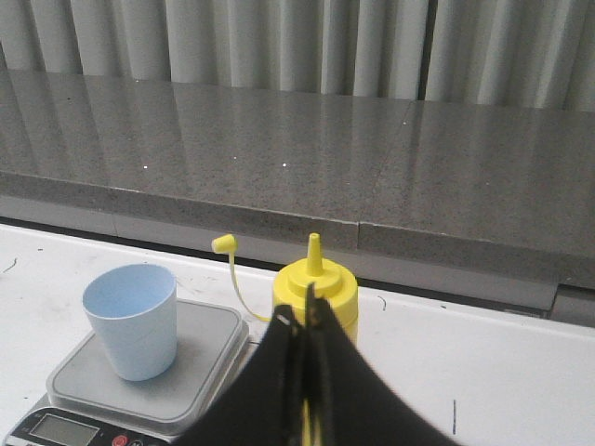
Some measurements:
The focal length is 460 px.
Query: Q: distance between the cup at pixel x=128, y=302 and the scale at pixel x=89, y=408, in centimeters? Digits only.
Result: 9.1
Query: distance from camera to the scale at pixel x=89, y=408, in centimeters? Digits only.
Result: 39.2
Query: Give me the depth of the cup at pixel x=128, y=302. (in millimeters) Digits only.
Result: 415
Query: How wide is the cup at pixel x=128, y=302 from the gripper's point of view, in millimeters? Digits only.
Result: 66
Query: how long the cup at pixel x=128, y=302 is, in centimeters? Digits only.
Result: 9.9
